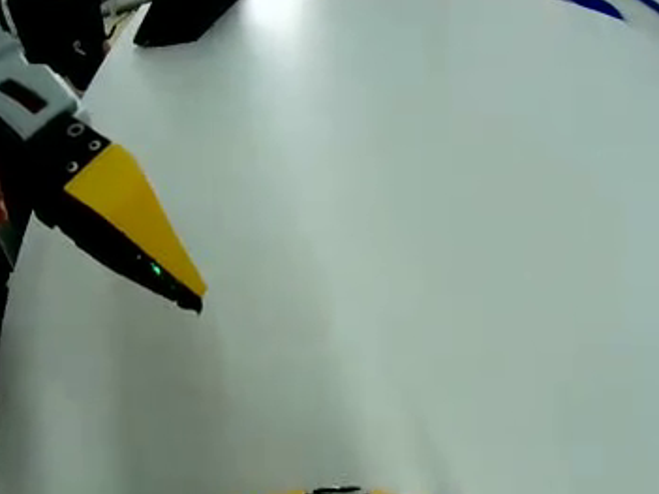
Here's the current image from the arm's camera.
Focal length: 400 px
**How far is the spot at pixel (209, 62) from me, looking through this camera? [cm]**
28.9cm

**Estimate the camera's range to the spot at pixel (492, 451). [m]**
0.117m

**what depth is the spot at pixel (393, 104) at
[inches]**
9.5in

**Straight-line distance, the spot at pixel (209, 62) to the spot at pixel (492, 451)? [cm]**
32.2cm

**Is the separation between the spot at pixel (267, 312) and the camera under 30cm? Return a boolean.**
True

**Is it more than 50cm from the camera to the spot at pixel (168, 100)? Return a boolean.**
False

